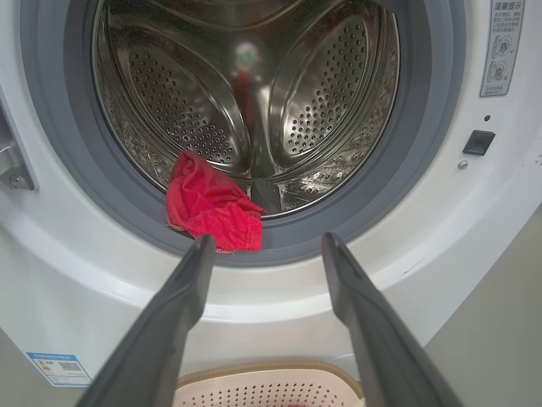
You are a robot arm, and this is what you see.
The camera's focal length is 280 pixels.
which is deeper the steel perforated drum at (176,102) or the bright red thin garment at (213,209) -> the steel perforated drum
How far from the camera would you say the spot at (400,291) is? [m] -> approx. 0.339 m
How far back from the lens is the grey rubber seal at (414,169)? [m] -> approx. 0.266 m
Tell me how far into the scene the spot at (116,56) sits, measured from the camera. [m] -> approx. 0.524 m
